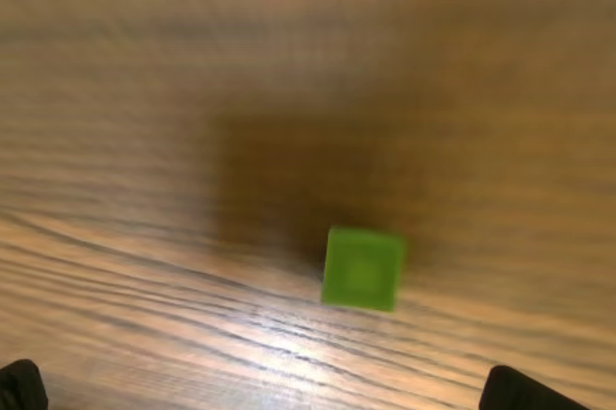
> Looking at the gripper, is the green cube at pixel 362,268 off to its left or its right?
With respect to the fingers, the green cube at pixel 362,268 is located on the right.
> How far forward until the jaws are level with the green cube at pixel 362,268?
The remaining forward travel before the fingers are even with the green cube at pixel 362,268 is 6.5 cm.
